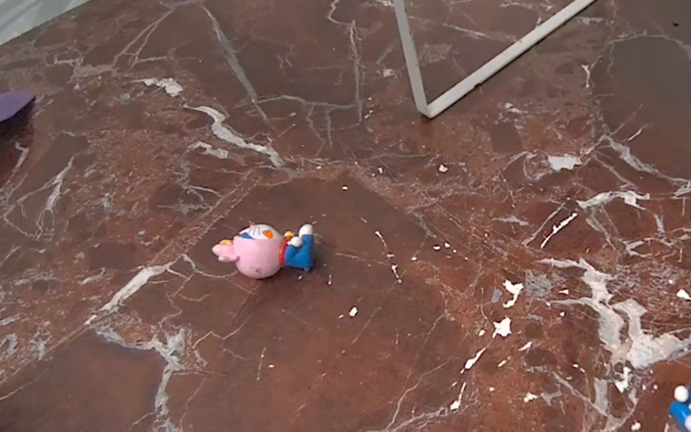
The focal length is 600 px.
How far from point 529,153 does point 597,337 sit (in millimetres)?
141

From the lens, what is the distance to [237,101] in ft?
1.693

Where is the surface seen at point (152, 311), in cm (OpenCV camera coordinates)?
(-10.4, 5.3, 38.1)

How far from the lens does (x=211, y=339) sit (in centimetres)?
35.3

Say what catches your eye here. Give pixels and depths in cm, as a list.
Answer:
- pink figurine [265, 249]: 35.5 cm

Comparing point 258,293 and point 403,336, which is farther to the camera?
point 258,293

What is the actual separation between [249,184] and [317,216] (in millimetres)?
64

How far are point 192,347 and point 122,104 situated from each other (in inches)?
10.56

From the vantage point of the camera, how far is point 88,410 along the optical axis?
13.55 inches

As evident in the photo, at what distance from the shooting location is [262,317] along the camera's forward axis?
0.353 m

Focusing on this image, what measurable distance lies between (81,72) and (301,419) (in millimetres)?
425

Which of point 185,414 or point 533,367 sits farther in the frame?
point 185,414

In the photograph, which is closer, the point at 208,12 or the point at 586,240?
the point at 586,240

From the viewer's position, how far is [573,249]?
319mm

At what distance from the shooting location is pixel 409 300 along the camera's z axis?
331 millimetres

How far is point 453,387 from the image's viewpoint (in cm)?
28.5

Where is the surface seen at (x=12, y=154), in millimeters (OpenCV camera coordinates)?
(-242, -41, 543)

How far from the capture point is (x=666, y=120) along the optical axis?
36.7 centimetres
